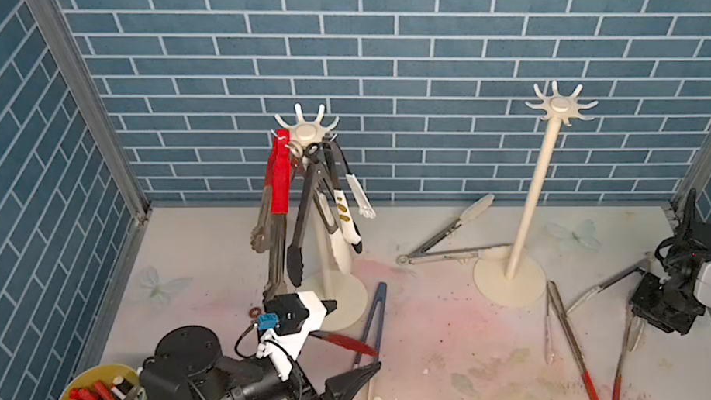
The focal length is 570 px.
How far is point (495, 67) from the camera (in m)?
1.02
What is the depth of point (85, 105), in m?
1.04
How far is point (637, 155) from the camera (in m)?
1.18
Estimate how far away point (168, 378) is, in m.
0.49
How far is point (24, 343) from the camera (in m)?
0.88
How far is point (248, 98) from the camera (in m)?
1.07
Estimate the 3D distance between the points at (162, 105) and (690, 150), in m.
1.06
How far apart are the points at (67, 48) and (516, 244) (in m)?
0.84
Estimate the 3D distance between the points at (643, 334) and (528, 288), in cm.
21.7
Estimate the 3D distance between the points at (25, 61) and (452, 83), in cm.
70.0
